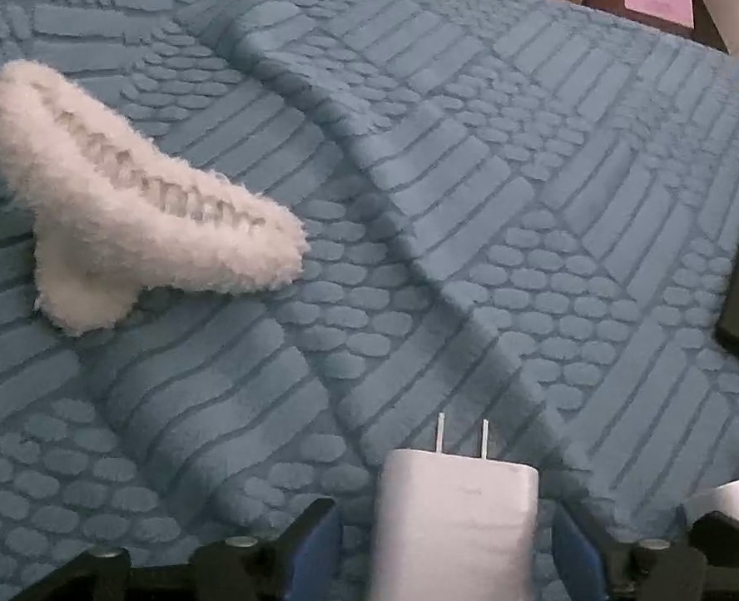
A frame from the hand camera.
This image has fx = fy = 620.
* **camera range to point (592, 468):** 17.9 cm.
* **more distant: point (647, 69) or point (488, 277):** Point (647, 69).
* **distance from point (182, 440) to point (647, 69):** 29.4 cm.
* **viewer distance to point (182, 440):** 16.6 cm.
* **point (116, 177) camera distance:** 15.8 cm.
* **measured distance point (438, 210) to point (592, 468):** 10.6 cm.
